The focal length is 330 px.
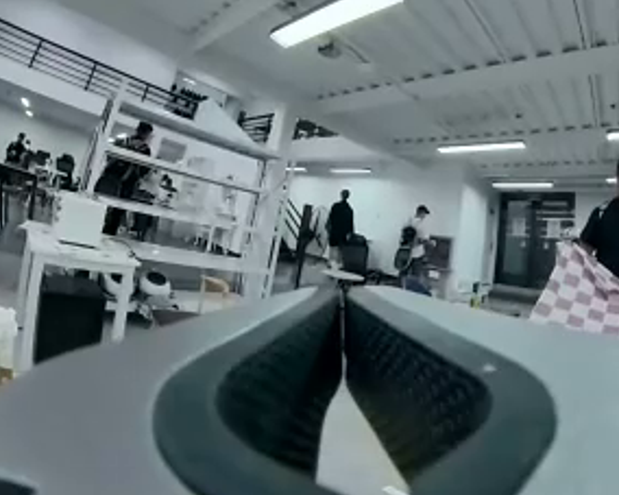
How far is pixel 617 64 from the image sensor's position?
1.746 meters

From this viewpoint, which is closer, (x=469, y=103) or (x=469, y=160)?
(x=469, y=103)

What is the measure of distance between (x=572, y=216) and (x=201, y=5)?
5967mm

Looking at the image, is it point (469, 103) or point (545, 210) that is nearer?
point (469, 103)

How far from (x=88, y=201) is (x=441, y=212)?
4.455 meters

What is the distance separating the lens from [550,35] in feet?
6.095

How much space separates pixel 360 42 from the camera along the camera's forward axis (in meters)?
2.576

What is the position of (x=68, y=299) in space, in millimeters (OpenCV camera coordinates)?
(-1365, 382, 1773)

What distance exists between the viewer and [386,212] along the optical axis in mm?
5167

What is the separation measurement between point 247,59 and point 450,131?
3.135 meters

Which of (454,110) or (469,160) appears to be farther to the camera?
(469,160)

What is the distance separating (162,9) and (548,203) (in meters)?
6.035

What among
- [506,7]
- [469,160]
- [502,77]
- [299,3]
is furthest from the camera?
[469,160]

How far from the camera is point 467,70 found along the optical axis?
2.678m

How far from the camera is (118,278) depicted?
289.7 centimetres

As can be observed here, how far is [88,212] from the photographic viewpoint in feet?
5.887

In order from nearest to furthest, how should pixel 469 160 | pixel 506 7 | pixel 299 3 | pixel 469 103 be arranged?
pixel 506 7 < pixel 299 3 < pixel 469 103 < pixel 469 160

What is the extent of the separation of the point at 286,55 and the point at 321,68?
0.438 m

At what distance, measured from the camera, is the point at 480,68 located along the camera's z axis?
2578 millimetres

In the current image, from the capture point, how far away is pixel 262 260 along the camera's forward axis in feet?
13.548

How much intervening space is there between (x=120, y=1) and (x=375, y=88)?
9.897ft

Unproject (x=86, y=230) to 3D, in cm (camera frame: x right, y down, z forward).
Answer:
(-130.9, -2.6, 180.6)

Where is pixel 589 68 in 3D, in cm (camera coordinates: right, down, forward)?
(240.6, -132.5, 192.6)
